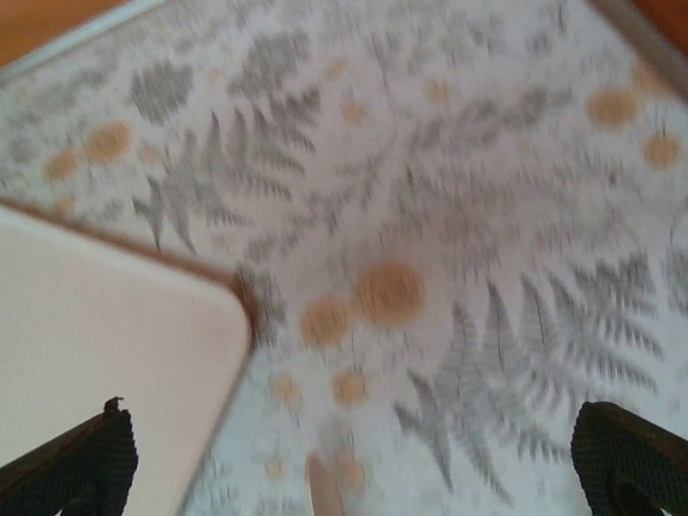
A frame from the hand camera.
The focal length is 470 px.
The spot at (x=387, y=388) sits 24.6 cm from the camera.
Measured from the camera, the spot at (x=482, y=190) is 27.9 cm away.
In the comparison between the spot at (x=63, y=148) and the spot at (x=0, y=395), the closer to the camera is the spot at (x=0, y=395).
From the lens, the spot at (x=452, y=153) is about 29.3 cm away.
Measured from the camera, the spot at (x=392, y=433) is 23.7 cm away.
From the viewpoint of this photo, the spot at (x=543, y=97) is 29.4 cm away.
